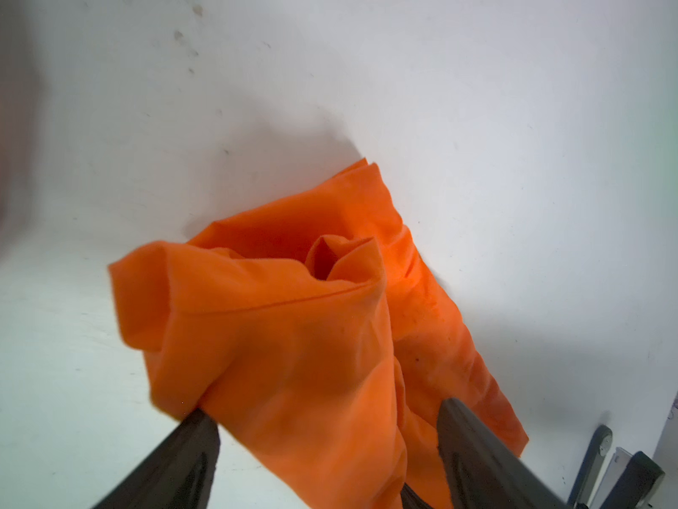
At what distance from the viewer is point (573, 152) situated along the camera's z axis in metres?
0.260

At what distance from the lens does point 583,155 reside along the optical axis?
0.266 metres

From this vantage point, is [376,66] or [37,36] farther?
[376,66]

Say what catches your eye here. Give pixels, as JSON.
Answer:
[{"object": "orange shorts", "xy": [282, 330]}]

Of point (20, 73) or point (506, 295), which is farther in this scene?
point (506, 295)

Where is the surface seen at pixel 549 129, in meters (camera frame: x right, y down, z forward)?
(0.176, -0.098, 0.240)

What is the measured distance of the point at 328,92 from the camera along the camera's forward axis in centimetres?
15.8

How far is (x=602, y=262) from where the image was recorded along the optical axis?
0.317m

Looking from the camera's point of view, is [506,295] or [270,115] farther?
[506,295]

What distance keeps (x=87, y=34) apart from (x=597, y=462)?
636 millimetres

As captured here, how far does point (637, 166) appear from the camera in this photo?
1.017 ft

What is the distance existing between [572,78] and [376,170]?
210mm

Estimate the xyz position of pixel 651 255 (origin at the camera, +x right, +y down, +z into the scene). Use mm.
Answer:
(389, 2, 363)

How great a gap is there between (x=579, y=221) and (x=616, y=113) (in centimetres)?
10.1

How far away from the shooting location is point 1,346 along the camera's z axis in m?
0.121

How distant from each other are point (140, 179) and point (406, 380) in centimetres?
20.6

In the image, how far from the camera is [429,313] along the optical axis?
209mm

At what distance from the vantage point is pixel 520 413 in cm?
30.5
